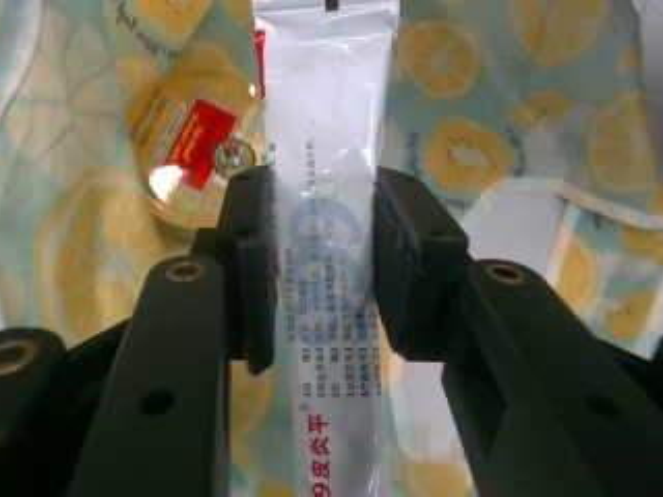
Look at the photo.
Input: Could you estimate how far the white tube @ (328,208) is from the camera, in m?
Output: Around 0.088 m
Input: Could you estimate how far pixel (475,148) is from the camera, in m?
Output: Around 0.238 m
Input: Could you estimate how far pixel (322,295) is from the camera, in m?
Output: Around 0.086 m
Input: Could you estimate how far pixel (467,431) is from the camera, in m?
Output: Around 0.076 m
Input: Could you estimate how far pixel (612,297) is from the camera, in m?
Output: Around 0.244 m
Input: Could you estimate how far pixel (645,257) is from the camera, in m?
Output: Around 0.251 m
